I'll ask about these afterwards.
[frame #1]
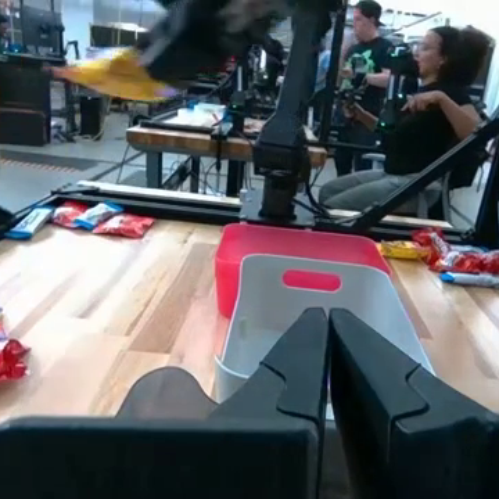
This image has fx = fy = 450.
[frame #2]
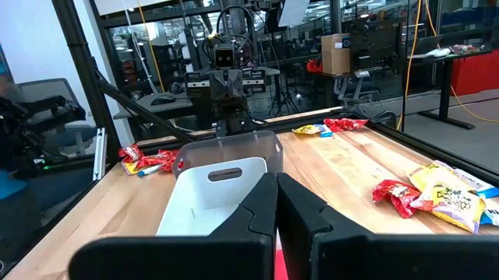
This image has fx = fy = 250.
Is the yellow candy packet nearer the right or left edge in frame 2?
right
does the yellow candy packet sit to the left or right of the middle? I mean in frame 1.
left
